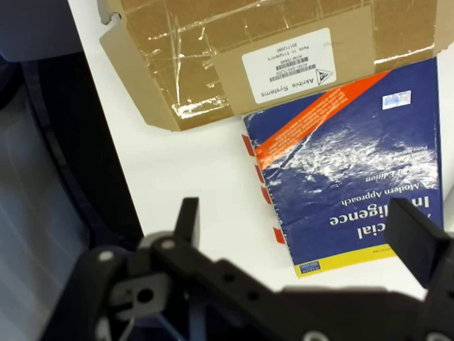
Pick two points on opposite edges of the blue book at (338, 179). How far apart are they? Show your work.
True span ≈ 17.7 cm
Edges: (271, 201), (440, 147)
Span in the image = √((440 − 271)² + (201 − 147)²) = 177 px
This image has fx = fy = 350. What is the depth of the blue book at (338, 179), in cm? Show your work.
Depth = focal length × true span / span in the image = 350 × 17.7 / 177 = 35.0 cm
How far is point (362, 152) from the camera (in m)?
0.35
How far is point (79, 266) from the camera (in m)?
0.10
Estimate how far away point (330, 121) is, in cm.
33.3
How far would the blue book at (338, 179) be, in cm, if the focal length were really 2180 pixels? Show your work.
Depth = focal length × true span / span in the image = 2180 × 17.7 / 177 = 218.0 cm
